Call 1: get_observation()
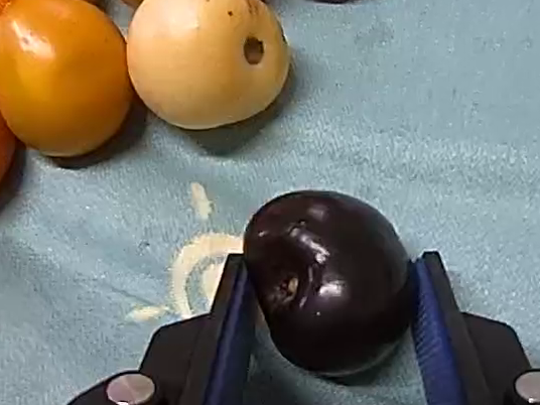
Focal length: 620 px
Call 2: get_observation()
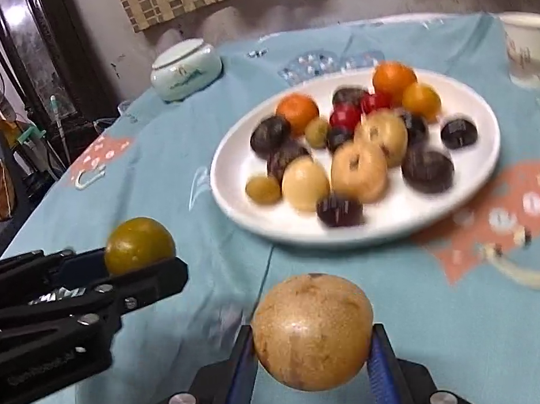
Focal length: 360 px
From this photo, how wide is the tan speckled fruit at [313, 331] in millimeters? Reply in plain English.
The tan speckled fruit at [313, 331] has a width of 38 mm.

